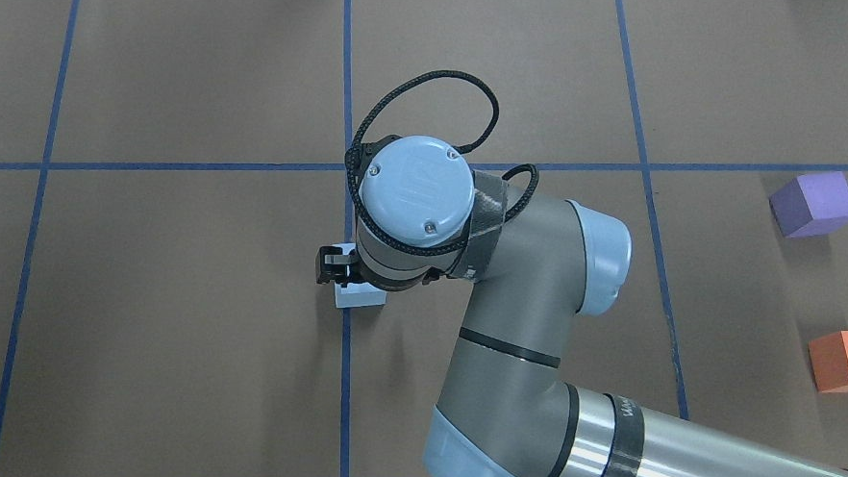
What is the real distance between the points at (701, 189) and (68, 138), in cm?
84.9
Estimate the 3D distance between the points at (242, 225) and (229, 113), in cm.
17.1
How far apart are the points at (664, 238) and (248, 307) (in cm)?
53.7
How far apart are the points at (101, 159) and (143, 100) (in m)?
0.103
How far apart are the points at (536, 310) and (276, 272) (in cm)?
45.0
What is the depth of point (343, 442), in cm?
77.3
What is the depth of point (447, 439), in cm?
46.9
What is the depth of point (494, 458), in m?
0.458
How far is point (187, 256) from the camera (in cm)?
85.5
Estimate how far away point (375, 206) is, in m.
0.448
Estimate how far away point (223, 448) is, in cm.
77.0
